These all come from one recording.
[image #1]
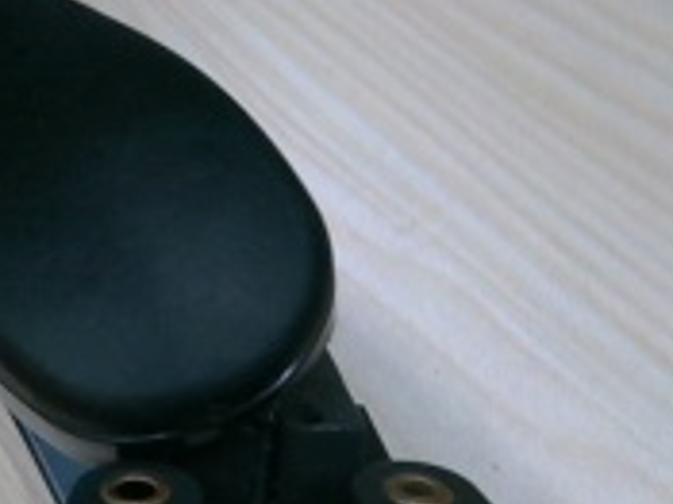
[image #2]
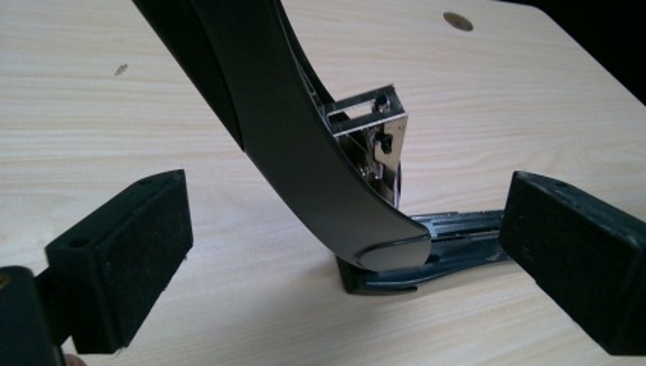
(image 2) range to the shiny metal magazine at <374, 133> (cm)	11
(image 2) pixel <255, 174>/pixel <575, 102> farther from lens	pixel <575, 102>
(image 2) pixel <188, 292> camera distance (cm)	19
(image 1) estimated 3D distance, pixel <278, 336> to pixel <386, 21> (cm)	19
